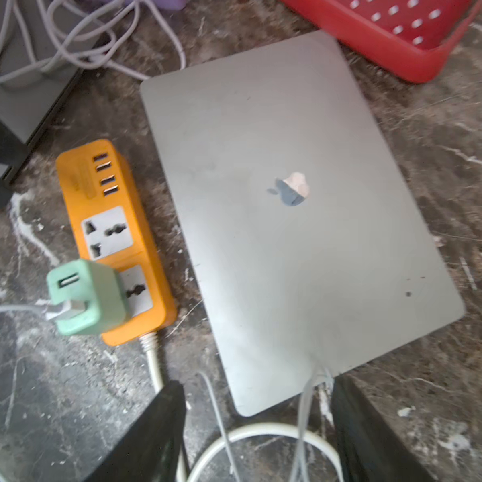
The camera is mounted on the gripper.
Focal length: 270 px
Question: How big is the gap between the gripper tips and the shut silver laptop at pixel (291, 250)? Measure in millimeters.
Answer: 152 mm

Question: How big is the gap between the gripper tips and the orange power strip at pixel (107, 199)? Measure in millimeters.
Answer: 196 mm

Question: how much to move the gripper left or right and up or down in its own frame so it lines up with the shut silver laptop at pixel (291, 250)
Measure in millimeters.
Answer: right 28 mm, then down 27 mm

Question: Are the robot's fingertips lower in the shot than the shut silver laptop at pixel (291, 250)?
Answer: yes

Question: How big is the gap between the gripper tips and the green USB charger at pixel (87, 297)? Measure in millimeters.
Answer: 125 mm

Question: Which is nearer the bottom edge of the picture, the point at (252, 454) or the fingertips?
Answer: the point at (252, 454)

